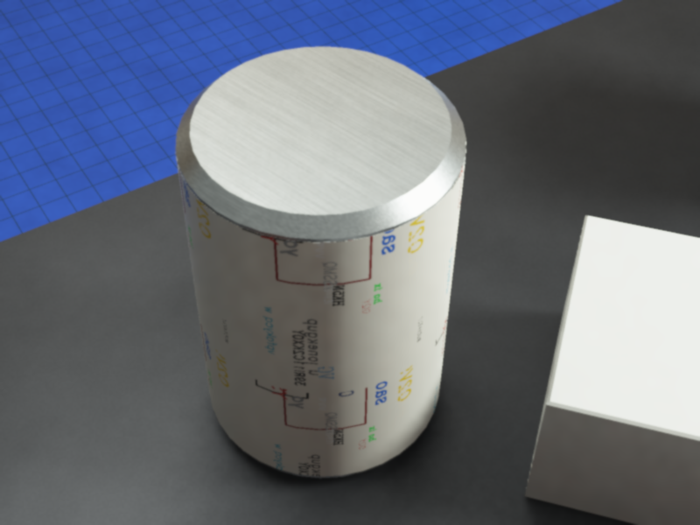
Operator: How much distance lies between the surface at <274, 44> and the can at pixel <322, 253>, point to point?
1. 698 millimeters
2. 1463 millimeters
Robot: 2
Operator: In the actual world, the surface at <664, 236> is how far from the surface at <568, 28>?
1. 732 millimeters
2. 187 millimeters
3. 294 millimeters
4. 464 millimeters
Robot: 2
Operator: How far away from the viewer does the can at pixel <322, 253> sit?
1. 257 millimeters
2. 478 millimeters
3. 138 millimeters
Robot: 1
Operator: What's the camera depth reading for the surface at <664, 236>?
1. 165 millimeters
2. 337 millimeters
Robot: 2
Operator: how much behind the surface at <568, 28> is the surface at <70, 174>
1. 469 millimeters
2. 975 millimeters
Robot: 2
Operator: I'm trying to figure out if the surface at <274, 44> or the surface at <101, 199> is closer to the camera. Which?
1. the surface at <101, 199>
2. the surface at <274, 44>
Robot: 1
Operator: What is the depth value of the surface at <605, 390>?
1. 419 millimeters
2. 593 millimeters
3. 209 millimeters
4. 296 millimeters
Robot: 4
